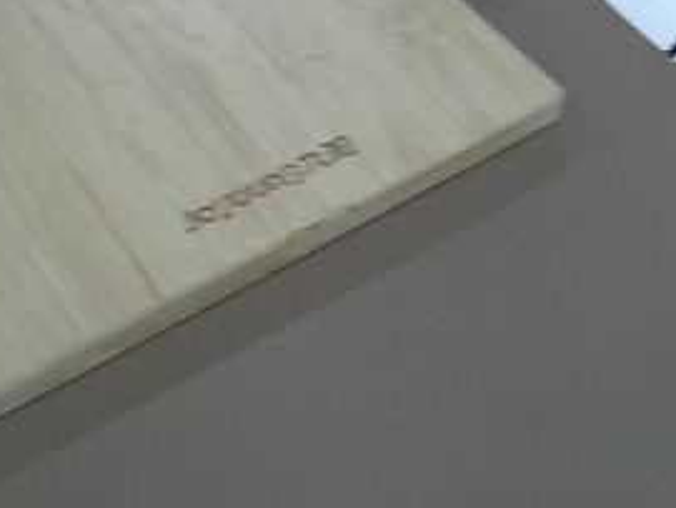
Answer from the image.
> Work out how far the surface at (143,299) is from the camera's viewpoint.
Roughly 14.8 inches
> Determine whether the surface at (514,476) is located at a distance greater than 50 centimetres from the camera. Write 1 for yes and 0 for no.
0
